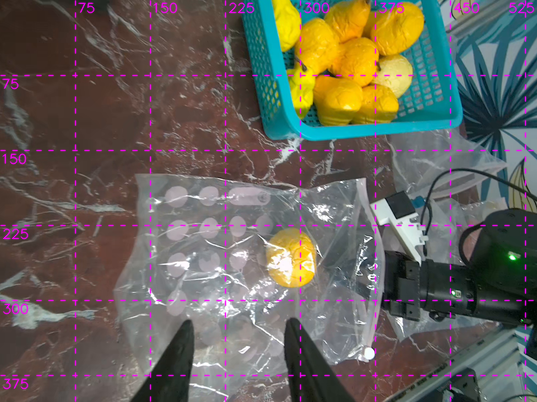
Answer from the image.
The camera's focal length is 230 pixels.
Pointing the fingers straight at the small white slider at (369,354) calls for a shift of 0.17 m to the right and 0.22 m down.
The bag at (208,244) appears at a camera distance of 0.29 m.
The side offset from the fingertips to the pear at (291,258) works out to 0.06 m to the right.
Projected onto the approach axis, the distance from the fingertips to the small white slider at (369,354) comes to 0.12 m.
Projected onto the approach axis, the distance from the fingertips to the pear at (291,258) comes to 0.15 m.
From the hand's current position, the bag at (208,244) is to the left.
